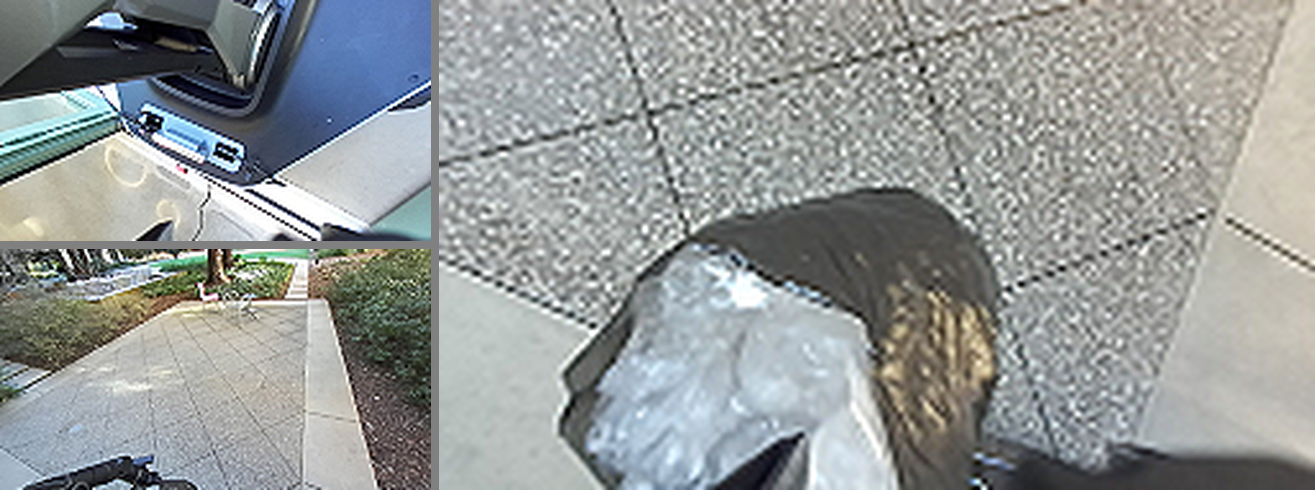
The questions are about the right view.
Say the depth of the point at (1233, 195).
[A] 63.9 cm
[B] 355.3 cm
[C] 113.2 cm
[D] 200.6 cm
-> C
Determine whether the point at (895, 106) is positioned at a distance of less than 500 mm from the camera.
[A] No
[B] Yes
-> A
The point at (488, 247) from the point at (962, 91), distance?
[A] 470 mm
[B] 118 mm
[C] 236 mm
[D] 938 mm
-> D
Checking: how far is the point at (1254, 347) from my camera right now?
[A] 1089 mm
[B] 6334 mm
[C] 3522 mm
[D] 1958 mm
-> A
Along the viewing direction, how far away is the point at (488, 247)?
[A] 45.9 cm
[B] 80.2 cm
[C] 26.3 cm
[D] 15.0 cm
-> B
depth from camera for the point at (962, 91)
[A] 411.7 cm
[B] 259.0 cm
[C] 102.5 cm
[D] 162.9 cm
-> C
